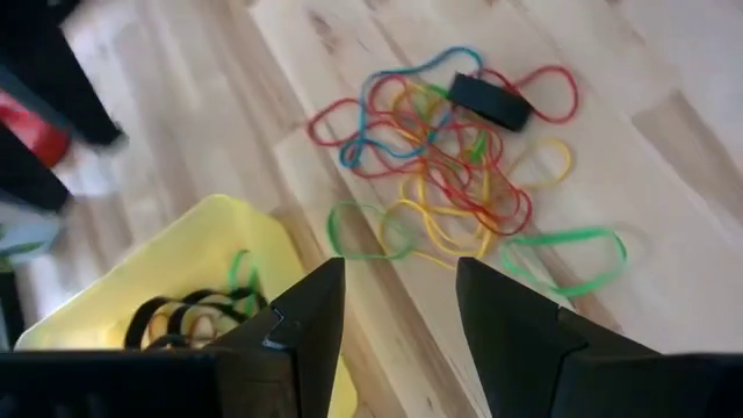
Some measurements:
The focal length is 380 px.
The plant lies to the gripper's left.
In this image, the yellow bin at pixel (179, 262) sits on the gripper's left.
